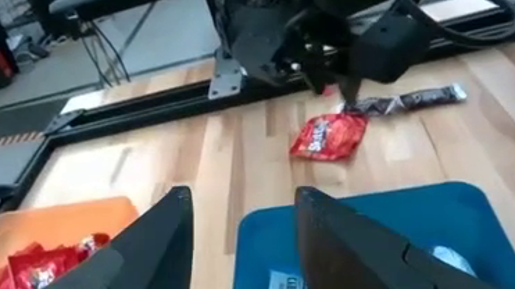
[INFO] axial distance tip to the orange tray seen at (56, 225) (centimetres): 33.3
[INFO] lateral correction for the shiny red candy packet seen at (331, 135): right
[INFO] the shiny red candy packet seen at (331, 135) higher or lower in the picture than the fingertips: higher
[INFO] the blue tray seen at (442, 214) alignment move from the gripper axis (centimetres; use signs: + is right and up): 17.5, -12.9
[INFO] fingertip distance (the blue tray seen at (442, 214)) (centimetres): 30.2
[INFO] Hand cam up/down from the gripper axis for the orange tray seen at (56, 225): down
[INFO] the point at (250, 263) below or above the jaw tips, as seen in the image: below
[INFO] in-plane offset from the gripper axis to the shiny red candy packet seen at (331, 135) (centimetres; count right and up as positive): 14.0, -13.7
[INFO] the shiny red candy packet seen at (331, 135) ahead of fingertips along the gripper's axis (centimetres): 40.3
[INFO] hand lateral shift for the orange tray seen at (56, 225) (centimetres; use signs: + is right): -17.5
